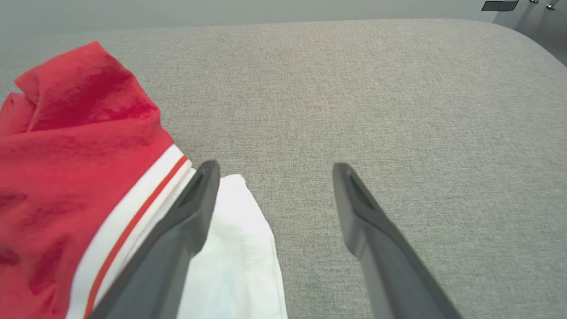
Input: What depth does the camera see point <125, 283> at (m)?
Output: Roughly 0.061 meters.
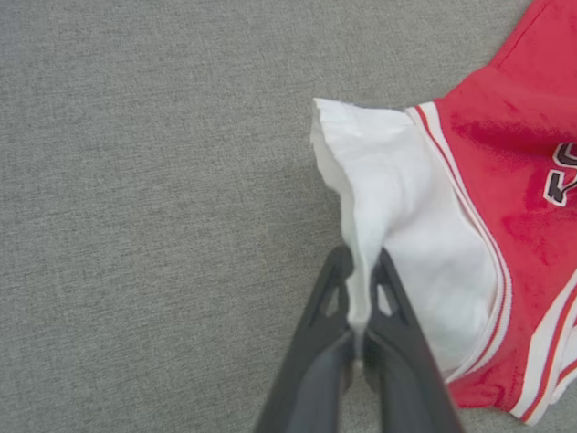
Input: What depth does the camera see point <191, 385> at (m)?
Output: Roughly 0.190 meters.
